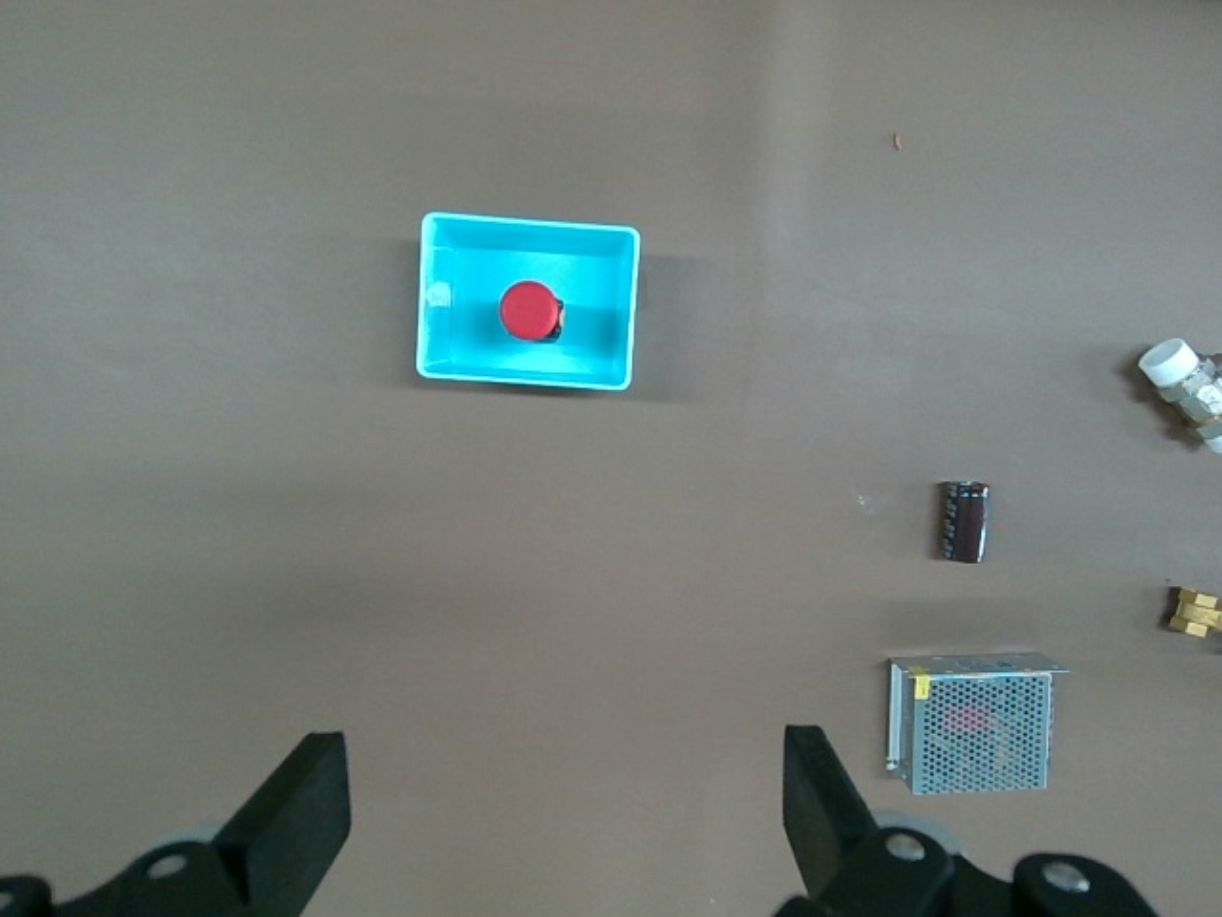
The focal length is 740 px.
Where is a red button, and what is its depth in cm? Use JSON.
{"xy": [527, 304], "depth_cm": 48.3}
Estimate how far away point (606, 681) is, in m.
0.598
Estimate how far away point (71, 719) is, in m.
0.585
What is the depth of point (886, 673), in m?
0.606
